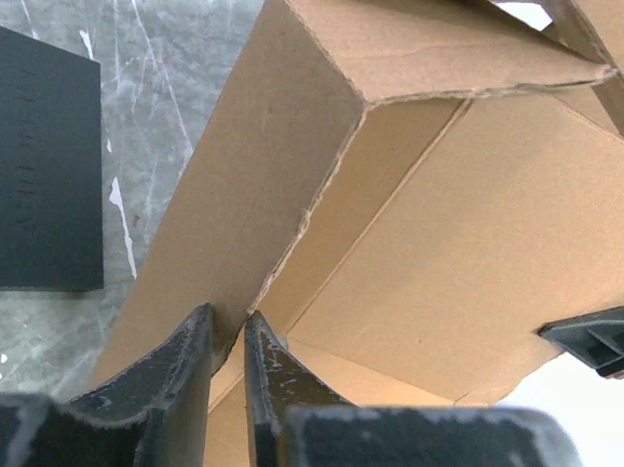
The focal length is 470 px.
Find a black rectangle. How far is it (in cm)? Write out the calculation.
Pixel: (9, 232)
Edges: (9, 288), (12, 32)
Size in pixels = √((12 - 9)² + (288 - 32)²) = 256 px
Actual size ≈ 15.7 cm
Depth = focal length · actual size / size in pixels = 470 · 15.7 / 256 = 28.8 cm
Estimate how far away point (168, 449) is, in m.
0.069
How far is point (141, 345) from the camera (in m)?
0.199
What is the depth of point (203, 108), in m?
0.423
